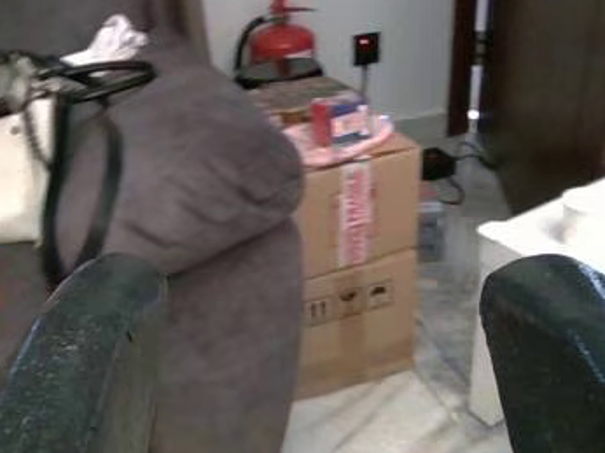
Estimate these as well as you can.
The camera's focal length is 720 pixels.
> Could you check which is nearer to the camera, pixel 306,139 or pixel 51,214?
pixel 51,214
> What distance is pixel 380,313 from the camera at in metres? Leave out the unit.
1.167
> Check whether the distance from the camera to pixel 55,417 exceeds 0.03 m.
Yes.
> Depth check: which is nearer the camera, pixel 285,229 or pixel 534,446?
pixel 534,446
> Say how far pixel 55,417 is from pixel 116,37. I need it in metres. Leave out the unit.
1.096
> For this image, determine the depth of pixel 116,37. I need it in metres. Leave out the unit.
1.080
